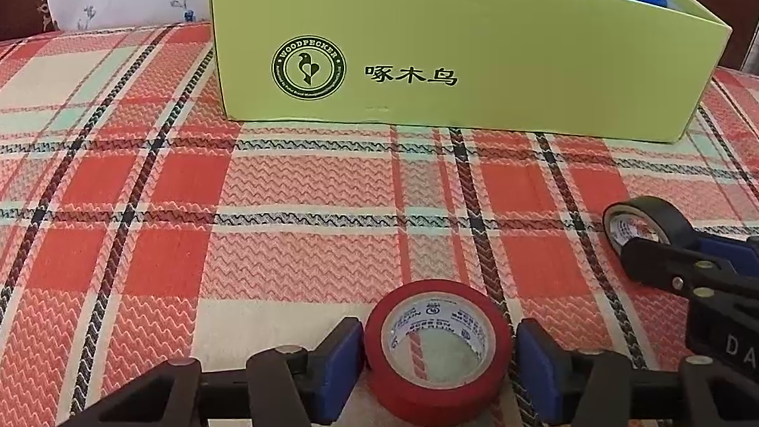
Is the red tape roll too wide for gripper fingers that max out at 0.68 inches? Yep
So to get the red tape roll to the lime-green cardboard box @ (313,41), are we moving it closer to the camera or farther from the camera? Farther
Answer down or up: on screen, which way is the lime-green cardboard box @ (313,41) from the red tape roll? Up
From the camera's view, to reach the red tape roll, which way must the lime-green cardboard box @ (313,41) travel horizontally? Right
